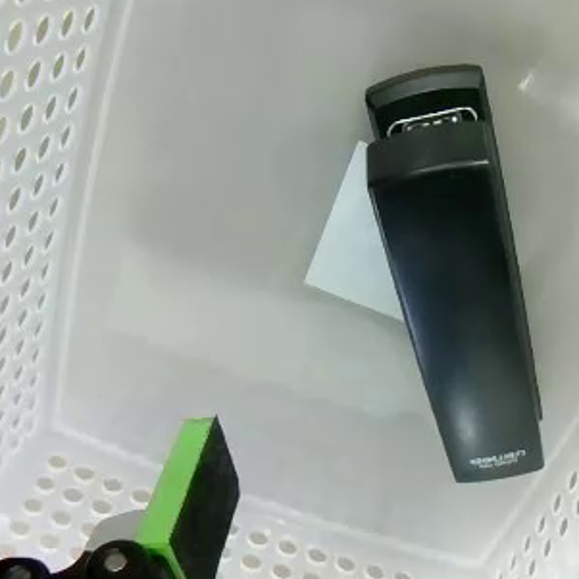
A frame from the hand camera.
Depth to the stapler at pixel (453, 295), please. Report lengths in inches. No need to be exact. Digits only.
6
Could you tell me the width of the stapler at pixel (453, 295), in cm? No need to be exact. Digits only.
3
